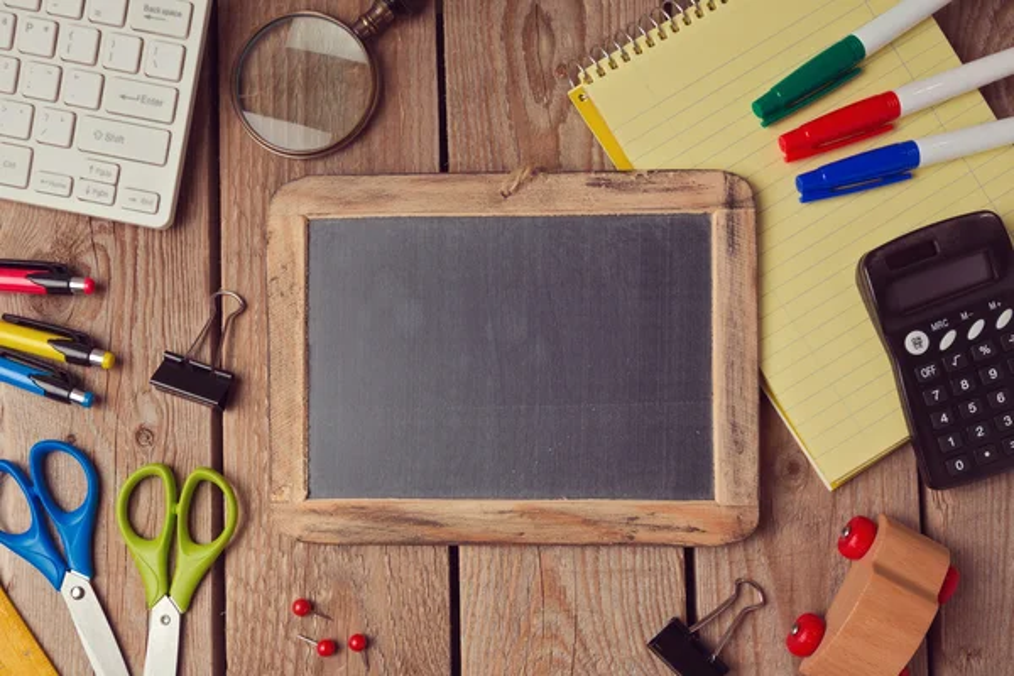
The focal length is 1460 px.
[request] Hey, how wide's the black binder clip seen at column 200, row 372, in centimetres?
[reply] 3.3 centimetres
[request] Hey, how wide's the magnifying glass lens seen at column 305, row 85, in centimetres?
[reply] 6.1 centimetres
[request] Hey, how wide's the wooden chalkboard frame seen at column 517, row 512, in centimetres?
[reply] 21.2 centimetres
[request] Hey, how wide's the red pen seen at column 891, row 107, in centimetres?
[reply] 1.6 centimetres
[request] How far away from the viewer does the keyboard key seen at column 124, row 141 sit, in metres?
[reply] 0.642 metres
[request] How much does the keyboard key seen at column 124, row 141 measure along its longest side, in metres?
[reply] 0.040 metres
